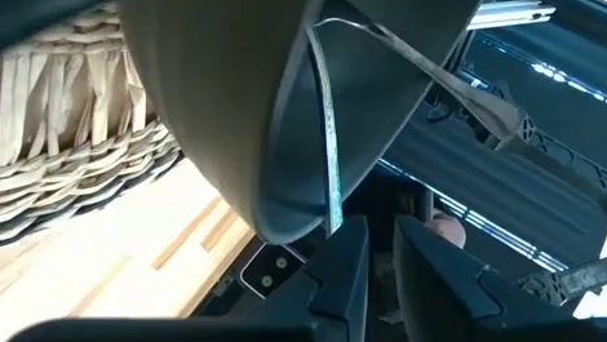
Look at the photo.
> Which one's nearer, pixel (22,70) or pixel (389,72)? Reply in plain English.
Checking pixel (22,70) against pixel (389,72), the one with less depth is pixel (22,70).
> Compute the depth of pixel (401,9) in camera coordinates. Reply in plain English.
Pixel (401,9) sits 168mm from the camera.
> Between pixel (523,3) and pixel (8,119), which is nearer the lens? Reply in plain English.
From the camera's viewpoint, the closer of pixel (8,119) and pixel (523,3) is pixel (8,119).
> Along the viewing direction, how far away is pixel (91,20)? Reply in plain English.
In camera coordinates, pixel (91,20) has a depth of 119mm.
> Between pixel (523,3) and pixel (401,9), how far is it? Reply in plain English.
A straight line from pixel (401,9) to pixel (523,3) would be 383mm long.
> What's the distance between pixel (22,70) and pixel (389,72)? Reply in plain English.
Measured in 3D, the distance from pixel (22,70) to pixel (389,72) is 124mm.
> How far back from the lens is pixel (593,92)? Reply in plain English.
Pixel (593,92) has a depth from the camera of 2114mm.
